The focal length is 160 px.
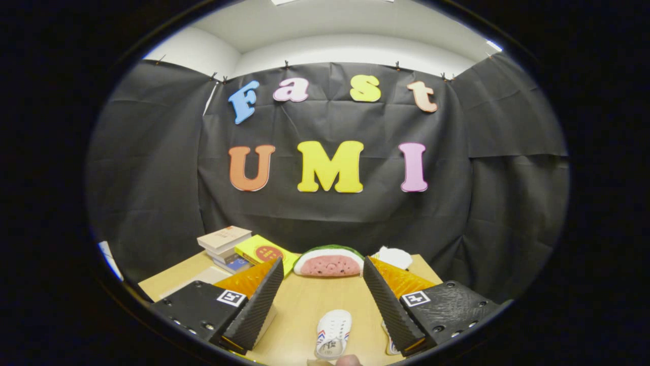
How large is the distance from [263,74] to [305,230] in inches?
51.96

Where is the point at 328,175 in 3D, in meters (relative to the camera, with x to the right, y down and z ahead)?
(-0.008, -0.066, 0.883)

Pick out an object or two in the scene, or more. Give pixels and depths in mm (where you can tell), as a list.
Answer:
- person (348, 360)
- watermelon-slice cushion (329, 262): 555 mm
- shoe (333, 333)
- bench (310, 305): 388 mm

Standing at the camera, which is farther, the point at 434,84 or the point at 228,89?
the point at 228,89

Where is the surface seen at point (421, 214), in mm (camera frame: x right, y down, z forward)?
(530, 188, 826)

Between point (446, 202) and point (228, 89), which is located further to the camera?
point (228, 89)

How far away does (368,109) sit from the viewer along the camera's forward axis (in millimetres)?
839

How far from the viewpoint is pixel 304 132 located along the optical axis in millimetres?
889

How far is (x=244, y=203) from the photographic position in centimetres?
92.2

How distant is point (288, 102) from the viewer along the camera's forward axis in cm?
89.0

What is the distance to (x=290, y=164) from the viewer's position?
0.906m

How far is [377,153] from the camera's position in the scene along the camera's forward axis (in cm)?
85.5

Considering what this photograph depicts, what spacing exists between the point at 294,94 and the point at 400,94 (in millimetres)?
685

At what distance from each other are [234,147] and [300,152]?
475 mm

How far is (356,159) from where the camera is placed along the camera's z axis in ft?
2.838

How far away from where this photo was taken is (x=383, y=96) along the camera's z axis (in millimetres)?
837

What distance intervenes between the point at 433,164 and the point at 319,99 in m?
0.814
